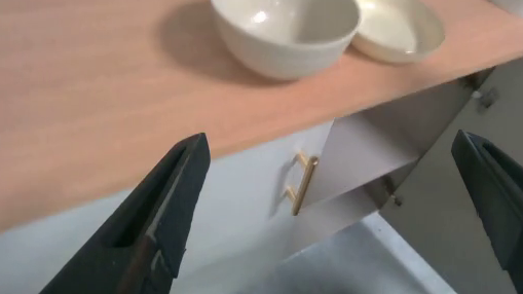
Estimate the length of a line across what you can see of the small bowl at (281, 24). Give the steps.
Real size ≈ 13.4 cm
Opposite edges: (218, 24), (358, 24)
Size in the image = 358 - 218 = 140 px
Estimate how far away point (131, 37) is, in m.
0.323
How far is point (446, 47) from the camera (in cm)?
44.1
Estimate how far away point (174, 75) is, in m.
0.299
